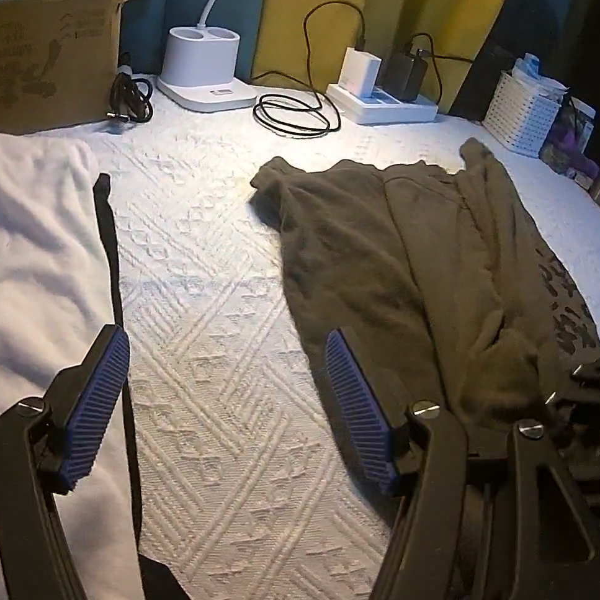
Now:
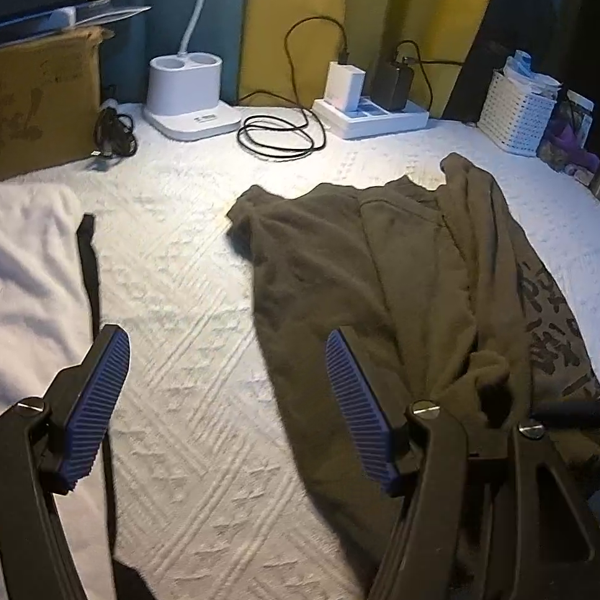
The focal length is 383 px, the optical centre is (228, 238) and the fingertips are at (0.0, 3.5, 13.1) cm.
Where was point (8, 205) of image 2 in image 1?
[19, 156]
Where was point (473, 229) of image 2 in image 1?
[492, 212]
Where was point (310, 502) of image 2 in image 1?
[352, 481]
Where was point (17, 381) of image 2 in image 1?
[26, 343]
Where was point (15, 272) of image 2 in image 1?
[26, 224]
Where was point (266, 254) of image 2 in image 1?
[296, 220]
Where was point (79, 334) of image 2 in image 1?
[97, 294]
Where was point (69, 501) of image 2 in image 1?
[90, 487]
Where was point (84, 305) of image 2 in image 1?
[103, 263]
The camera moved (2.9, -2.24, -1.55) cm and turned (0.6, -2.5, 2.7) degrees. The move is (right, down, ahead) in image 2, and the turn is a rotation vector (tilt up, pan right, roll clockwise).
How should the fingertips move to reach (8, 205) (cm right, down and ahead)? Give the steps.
Match in image 1: (19, 156)
Lens distortion: too large to triangulate
Depth ≈ 25.0 cm
Right of the camera ≈ -16.4 cm
Down from the camera ≈ -2.4 cm
Offset = (right, down, depth) - fingertips = (-16.4, -2.4, 25.0) - (0.0, 3.5, 13.1) = (-16.4, -5.9, 11.9) cm
Between the fingers? no
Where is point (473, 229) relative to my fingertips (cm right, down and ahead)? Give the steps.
Match in image 1: (492, 212)
Lens distortion: too large to triangulate
Depth ≈ 28.7 cm
Right of the camera ≈ 21.5 cm
Down from the camera ≈ -0.8 cm
Offset = (right, down, depth) - fingertips = (21.5, -0.8, 28.7) - (0.0, 3.5, 13.1) = (21.5, -4.3, 15.6) cm
Between the fingers? no
